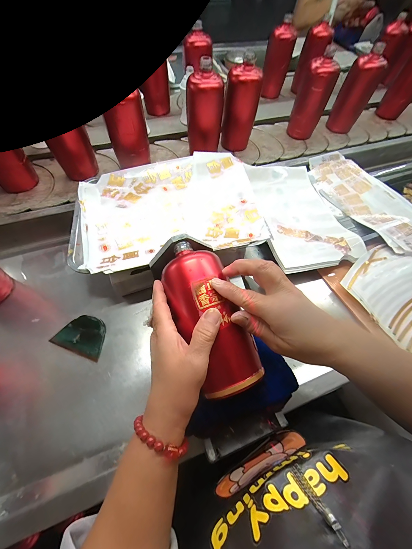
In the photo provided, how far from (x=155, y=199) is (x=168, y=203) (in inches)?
1.26

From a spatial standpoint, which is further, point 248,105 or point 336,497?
point 248,105

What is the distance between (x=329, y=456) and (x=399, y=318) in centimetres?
28.6

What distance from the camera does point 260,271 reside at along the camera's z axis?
0.228 meters

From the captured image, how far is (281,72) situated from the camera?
753 millimetres

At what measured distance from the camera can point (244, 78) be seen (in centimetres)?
49.2

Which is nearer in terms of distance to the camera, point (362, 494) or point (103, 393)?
point (362, 494)

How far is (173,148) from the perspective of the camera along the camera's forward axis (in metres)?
0.607

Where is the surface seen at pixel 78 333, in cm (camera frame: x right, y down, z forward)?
(-20.2, 9.3, 34.8)

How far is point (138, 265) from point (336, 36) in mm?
1996

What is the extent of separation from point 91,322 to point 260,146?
0.631 meters

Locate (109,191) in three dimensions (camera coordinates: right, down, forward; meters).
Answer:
(-0.203, -0.175, 0.465)

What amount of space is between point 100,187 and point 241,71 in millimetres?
408

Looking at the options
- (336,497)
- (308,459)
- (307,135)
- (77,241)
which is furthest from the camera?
(307,135)

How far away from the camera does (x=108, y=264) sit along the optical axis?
13.40 inches

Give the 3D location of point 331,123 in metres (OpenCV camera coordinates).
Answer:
(0.426, -0.513, 0.746)

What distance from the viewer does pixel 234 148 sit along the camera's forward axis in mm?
617

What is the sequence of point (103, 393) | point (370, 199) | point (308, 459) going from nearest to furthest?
point (308, 459), point (103, 393), point (370, 199)

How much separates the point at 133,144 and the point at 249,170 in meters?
0.276

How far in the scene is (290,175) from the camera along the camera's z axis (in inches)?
22.24

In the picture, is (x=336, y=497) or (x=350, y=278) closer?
(x=336, y=497)

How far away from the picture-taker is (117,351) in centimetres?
34.2

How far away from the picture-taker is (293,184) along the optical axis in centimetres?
56.0
